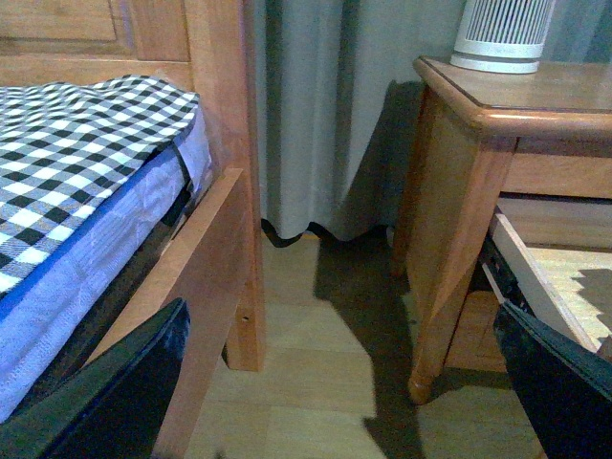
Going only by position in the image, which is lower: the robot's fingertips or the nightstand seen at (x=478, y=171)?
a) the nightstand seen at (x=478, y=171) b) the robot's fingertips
b) the robot's fingertips
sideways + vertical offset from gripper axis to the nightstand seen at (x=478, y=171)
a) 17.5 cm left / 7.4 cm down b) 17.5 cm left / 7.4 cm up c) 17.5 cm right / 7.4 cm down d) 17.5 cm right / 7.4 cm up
c) 17.5 cm right / 7.4 cm down
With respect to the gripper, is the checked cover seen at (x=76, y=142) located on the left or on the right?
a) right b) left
b) left
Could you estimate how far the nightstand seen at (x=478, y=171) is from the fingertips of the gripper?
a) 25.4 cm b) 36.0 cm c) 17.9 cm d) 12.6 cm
b) 36.0 cm
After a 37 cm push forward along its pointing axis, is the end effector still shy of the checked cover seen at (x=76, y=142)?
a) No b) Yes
a) No
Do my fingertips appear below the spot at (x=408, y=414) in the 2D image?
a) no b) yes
a) no
